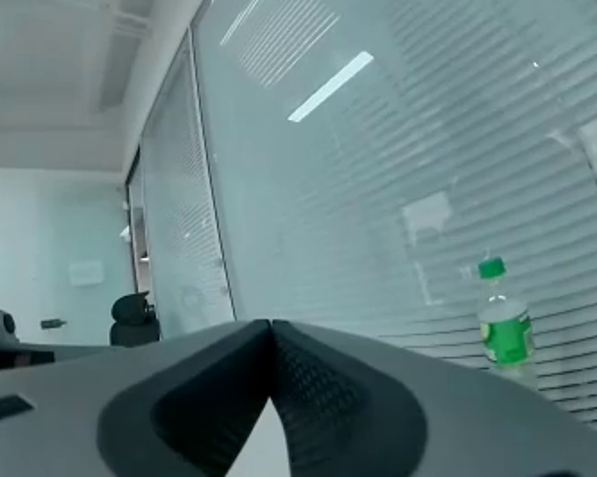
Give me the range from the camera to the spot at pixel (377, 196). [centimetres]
47.8
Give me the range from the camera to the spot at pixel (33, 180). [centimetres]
188.2
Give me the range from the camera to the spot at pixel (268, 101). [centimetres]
66.5
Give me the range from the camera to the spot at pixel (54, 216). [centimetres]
195.4
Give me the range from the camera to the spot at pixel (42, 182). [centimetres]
193.8
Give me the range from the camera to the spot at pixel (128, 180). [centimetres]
238.8
